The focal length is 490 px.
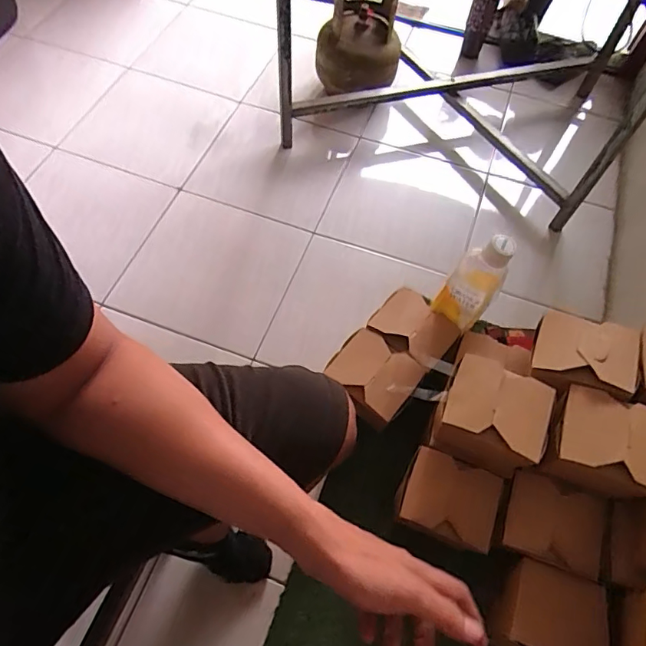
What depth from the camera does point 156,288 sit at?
127.9 centimetres

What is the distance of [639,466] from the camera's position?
45.0 cm

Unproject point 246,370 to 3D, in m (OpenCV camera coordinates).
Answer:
(-0.081, 0.051, 0.520)

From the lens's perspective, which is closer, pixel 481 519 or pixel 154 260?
pixel 481 519

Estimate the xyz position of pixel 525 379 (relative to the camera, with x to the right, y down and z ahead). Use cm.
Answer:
(20.6, 5.7, 49.8)

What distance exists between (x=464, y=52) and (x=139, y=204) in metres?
1.360

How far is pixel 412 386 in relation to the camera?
1.801 feet

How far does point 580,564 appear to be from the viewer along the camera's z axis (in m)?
0.500

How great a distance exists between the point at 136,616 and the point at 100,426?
768 mm

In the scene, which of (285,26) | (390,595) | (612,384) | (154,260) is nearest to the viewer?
(390,595)

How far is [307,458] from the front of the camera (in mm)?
490

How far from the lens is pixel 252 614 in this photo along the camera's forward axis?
0.958 m

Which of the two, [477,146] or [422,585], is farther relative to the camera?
[477,146]

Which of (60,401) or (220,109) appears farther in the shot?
(220,109)

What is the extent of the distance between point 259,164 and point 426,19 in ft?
3.489

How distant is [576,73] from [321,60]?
82.3cm

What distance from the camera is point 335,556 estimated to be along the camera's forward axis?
1.259ft

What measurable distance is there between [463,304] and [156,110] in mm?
1426

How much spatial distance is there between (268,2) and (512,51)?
34.27 inches

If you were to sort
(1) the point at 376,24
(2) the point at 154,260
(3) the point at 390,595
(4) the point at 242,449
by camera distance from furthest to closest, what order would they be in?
1. (1) the point at 376,24
2. (2) the point at 154,260
3. (4) the point at 242,449
4. (3) the point at 390,595

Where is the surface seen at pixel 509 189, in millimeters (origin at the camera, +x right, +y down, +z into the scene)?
(588, -421, 1537)

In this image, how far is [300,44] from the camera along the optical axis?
177.6 cm

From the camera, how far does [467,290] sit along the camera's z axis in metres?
0.577
